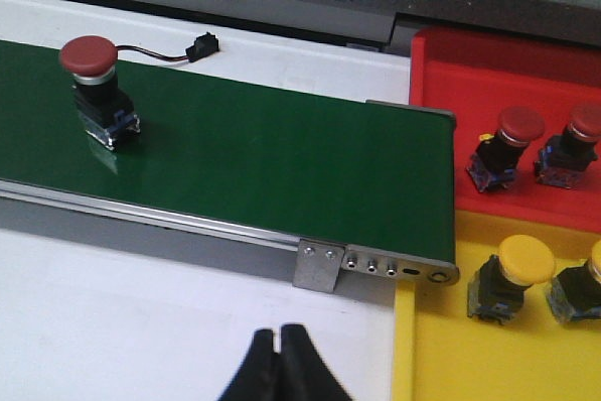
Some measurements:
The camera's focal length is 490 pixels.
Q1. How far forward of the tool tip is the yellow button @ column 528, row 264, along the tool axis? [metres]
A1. 0.208 metres

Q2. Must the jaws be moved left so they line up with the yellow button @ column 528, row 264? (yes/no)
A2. no

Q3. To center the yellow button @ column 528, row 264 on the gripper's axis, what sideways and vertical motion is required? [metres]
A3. 0.164 metres to the right, 0.068 metres down

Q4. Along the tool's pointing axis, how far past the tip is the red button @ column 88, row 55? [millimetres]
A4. 253 millimetres

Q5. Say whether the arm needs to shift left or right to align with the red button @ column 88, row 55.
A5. left

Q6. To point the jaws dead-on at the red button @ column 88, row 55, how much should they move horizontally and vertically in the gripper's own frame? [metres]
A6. 0.130 metres to the left, 0.063 metres up

